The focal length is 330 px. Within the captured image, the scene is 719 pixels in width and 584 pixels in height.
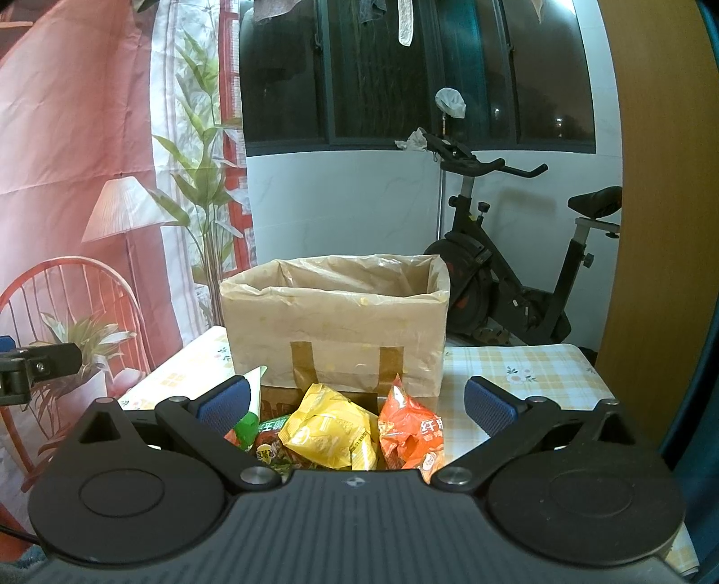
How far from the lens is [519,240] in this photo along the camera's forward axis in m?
1.480

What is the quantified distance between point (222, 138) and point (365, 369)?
2.674 ft

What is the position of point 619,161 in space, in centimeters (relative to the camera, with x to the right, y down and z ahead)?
(104.5, -53.6, 94.3)

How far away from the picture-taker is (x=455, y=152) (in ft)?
4.664

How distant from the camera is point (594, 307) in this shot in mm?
1198

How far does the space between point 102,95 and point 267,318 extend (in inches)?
24.10

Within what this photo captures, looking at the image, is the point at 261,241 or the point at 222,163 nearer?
the point at 222,163

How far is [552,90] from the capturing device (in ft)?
3.818

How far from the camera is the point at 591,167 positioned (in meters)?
1.065

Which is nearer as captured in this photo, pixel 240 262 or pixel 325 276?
pixel 325 276

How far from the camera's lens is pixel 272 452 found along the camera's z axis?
1.141ft

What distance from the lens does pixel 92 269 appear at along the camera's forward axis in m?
0.515

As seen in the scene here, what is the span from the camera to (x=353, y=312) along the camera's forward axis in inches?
14.86

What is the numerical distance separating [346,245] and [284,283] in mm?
998

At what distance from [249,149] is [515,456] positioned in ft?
4.809

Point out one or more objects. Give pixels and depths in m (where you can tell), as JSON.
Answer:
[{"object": "exercise bike", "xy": [508, 279], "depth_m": 1.305}, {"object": "yellow packet", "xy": [330, 431], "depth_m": 0.316}, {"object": "orange packet", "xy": [411, 433], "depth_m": 0.309}, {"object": "wooden panel", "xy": [652, 224]}]

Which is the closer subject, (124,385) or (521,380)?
(521,380)

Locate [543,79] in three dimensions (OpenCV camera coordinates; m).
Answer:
(0.909, -1.054, 1.182)
